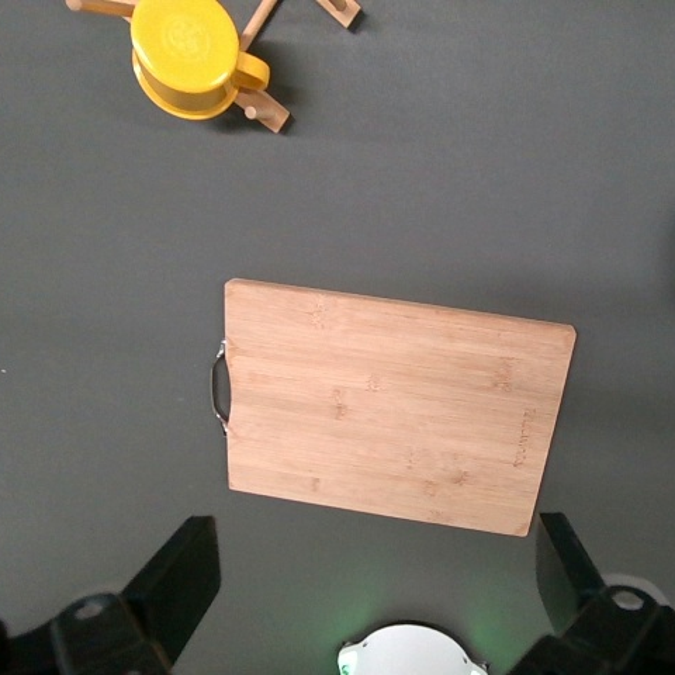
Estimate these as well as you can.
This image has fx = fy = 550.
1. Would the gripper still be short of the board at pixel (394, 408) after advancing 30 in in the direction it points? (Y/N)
N.
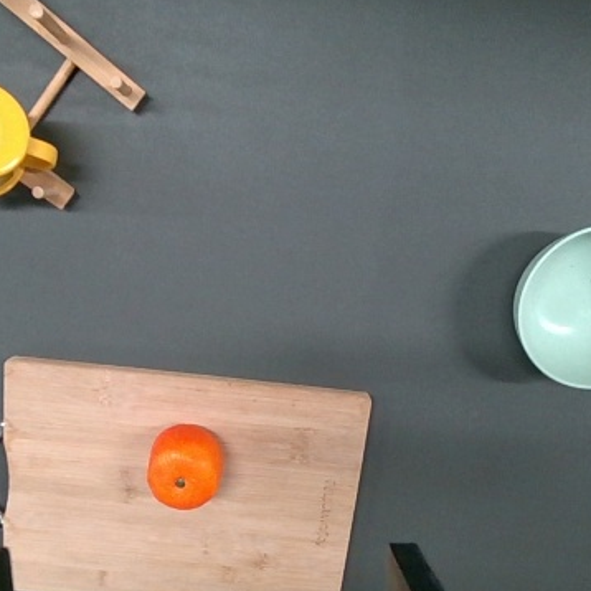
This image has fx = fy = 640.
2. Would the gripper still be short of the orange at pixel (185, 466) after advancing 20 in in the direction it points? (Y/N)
N.
